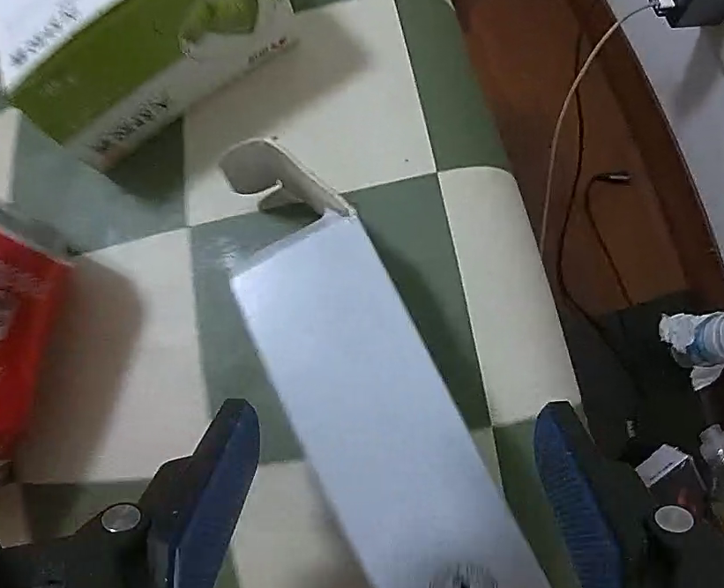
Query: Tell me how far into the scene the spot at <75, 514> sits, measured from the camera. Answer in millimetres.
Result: 146 millimetres
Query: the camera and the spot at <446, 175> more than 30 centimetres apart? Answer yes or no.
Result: No
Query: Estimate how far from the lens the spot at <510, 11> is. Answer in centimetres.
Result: 65 centimetres
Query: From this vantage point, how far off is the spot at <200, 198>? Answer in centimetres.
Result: 16 centimetres
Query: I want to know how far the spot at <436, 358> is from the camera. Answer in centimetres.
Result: 14 centimetres
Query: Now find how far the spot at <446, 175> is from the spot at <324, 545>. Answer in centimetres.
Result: 11 centimetres
